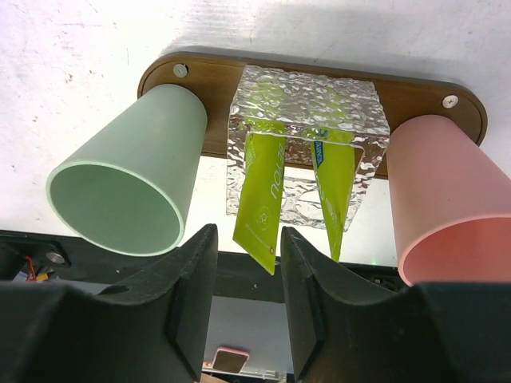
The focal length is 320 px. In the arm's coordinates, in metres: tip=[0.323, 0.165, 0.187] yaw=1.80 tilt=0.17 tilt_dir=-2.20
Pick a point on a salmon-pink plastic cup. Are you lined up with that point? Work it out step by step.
Salmon-pink plastic cup: at (443, 200)
Where the gripper would land: (256, 173)
Offset right in the picture ≈ 0.110 m
Offset up in the picture ≈ -0.013 m
Picture right, in the arm's axes = (cos(yaw), sin(yaw)) = (cos(1.80), sin(1.80)) = (-0.227, 0.974)
Picture up, in the arm's axes = (-sin(yaw), cos(yaw)) = (-0.974, -0.227)
Move = offset right × picture right + offset up × picture up = 0.110 × (-0.227, 0.974) + (-0.013) × (-0.974, -0.227) = (-0.012, 0.110) m
New position = tip + move = (0.323, 0.165) + (-0.012, 0.110) = (0.311, 0.275) m
Length of the move = √((-0.012)² + 0.110²) = 0.111 m
Lined up (within 0.02 m)? 0.111 ≥ 0.02, so no
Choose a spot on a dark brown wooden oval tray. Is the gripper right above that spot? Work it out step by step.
Dark brown wooden oval tray: at (209, 73)
Where the gripper would land: (256, 173)
Offset right in the picture ≈ -0.051 m
Offset up in the picture ≈ 0.009 m
Picture right, in the arm's axes = (cos(yaw), sin(yaw)) = (cos(1.80), sin(1.80)) = (-0.227, 0.974)
Picture up, in the arm's axes = (-sin(yaw), cos(yaw)) = (-0.974, -0.227)
Move = offset right × picture right + offset up × picture up = -0.051 × (-0.227, 0.974) + 0.009 × (-0.974, -0.227) = (0.003, -0.052) m
New position = tip + move = (0.323, 0.165) + (0.003, -0.052) = (0.326, 0.113) m
Length of the move = √(0.003² + (-0.052)²) = 0.052 m
Lined up (within 0.02 m)? 0.052 ≥ 0.02, so no
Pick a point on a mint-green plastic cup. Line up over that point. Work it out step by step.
Mint-green plastic cup: at (128, 183)
Where the gripper would land: (256, 173)
Offset right in the picture ≈ -0.109 m
Offset up in the picture ≈ -0.056 m
Picture right, in the arm's axes = (cos(yaw), sin(yaw)) = (cos(1.80), sin(1.80)) = (-0.227, 0.974)
Picture up, in the arm's axes = (-sin(yaw), cos(yaw)) = (-0.974, -0.227)
Move = offset right × picture right + offset up × picture up = -0.109 × (-0.227, 0.974) + (-0.056) × (-0.974, -0.227) = (0.079, -0.093) m
New position = tip + move = (0.323, 0.165) + (0.079, -0.093) = (0.402, 0.072) m
Length of the move = √(0.079² + (-0.093)²) = 0.122 m
Already lined up (within 0.02 m)? 0.122 ≥ 0.02, so no
